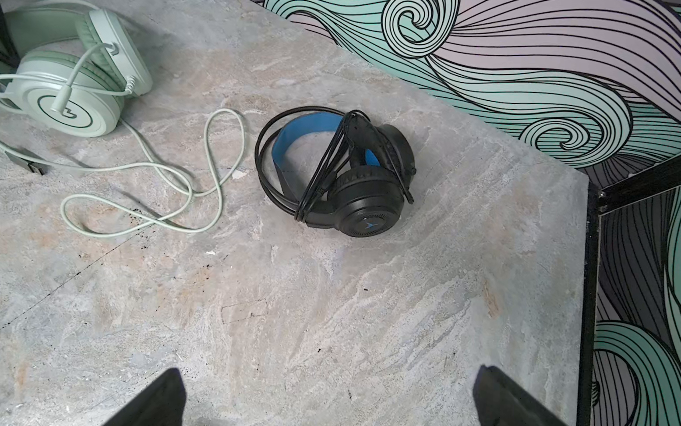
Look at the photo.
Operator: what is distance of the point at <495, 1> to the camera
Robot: 17.2 in
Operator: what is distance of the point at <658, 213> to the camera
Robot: 20.0 in
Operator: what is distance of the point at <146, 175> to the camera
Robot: 15.6 in
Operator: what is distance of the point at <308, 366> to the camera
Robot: 14.1 in
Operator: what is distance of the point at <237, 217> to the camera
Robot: 15.9 in
